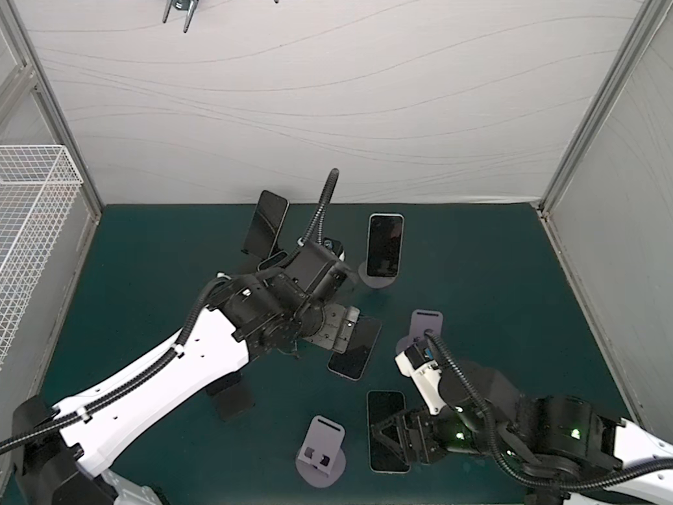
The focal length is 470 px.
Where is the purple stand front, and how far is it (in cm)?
(321, 461), 78.4 cm
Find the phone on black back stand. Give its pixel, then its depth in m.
(265, 217), 1.387 m
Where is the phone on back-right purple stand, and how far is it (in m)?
(385, 253), 1.033 m
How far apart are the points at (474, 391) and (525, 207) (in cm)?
91.8
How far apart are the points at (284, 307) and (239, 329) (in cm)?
5.7
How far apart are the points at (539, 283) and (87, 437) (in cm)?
100.4
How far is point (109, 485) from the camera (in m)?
0.48
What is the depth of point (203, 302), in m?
0.50
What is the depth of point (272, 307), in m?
0.51
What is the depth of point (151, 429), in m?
0.47
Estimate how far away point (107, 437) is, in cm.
41.7
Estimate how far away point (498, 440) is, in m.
0.51
